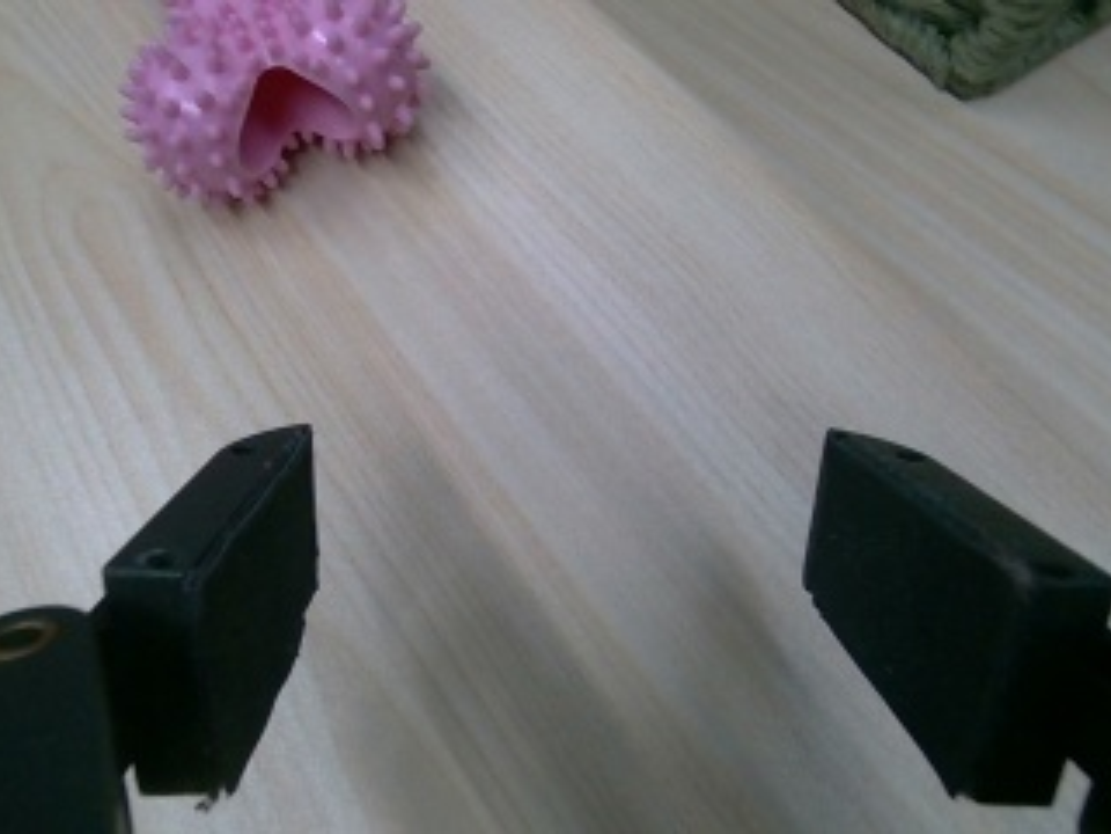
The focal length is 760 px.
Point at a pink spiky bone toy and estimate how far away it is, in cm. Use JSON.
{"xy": [265, 74], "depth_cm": 14.3}
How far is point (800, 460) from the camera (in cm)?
12.9
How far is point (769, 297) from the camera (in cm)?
14.1
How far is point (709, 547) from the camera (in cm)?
12.5
